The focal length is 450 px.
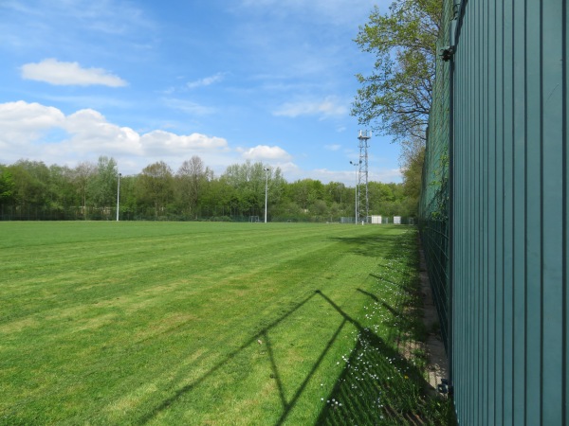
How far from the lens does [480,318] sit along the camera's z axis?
219 cm

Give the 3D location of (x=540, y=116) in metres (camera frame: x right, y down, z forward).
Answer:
(0.68, -0.26, 1.19)

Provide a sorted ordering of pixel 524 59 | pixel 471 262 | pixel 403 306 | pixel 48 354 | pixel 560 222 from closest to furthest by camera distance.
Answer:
pixel 560 222, pixel 524 59, pixel 471 262, pixel 48 354, pixel 403 306

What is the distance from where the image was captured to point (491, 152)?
1898 mm

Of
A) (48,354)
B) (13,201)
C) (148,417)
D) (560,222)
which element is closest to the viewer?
(560,222)

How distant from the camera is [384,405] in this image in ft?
12.2

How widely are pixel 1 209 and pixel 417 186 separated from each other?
208ft

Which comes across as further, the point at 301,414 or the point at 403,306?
the point at 403,306

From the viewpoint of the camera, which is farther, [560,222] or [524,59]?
[524,59]

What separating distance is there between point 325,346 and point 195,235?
80.7 feet

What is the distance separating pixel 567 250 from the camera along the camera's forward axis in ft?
3.36

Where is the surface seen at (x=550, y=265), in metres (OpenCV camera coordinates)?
(0.66, 0.13, 1.11)

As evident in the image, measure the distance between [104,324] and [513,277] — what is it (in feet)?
19.7

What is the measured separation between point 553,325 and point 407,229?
5034 cm

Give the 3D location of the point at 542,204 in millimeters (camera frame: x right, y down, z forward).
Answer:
(677, -24, 1166)

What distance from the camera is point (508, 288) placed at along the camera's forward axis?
1.54 meters

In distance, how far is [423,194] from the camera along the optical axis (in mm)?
17328

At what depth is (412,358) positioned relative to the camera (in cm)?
493

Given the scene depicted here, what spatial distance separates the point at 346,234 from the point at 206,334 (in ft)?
98.9

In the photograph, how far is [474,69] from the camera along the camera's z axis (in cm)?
245

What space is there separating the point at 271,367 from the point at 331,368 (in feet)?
2.02

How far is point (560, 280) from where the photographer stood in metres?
1.07

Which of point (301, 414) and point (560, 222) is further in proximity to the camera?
point (301, 414)
